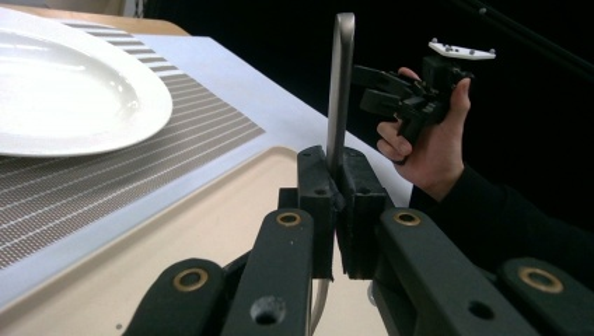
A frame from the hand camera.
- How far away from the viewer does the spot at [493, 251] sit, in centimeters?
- 38.5 centimeters.
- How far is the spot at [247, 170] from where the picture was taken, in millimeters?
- That's 329 millimeters.
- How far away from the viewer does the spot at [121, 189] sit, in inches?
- Depth: 9.4 inches.
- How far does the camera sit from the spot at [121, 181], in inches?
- Depth: 9.7 inches.
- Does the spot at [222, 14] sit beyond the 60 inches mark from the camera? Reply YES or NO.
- NO
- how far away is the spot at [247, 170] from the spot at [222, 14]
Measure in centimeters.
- approx 114.3 centimeters
